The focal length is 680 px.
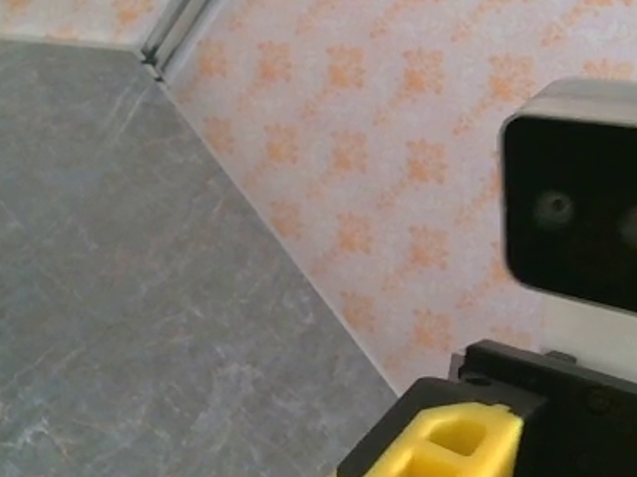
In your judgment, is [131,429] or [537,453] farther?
[131,429]

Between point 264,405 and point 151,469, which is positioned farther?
point 264,405

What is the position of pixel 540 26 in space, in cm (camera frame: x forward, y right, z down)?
(65.2, 21.4, -20.4)

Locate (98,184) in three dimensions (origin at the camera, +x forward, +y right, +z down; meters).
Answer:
(0.634, -0.198, -0.048)

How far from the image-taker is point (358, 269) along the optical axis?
0.80m

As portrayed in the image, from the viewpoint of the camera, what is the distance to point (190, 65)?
0.89 meters

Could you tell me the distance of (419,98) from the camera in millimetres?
730

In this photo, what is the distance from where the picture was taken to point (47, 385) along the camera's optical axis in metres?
0.47

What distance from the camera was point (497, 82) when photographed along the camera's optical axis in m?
0.68

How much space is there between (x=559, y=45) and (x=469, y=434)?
591 millimetres

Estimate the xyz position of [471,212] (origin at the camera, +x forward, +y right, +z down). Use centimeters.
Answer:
(71.9, 16.3, -2.7)

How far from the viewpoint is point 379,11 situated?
738mm

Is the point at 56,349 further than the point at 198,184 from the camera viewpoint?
No

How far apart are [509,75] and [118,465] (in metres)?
0.50

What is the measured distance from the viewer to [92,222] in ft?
1.96

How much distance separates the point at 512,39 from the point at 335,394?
38.8 cm

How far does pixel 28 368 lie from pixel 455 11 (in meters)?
0.51

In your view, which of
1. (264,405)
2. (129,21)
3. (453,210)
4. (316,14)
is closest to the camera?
(264,405)

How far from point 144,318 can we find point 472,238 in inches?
13.82

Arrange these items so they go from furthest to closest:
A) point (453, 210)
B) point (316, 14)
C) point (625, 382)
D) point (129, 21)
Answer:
point (129, 21), point (316, 14), point (453, 210), point (625, 382)

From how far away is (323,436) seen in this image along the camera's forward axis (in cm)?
59.8

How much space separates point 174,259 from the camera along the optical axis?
63.2 cm

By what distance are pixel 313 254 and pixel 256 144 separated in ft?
0.50
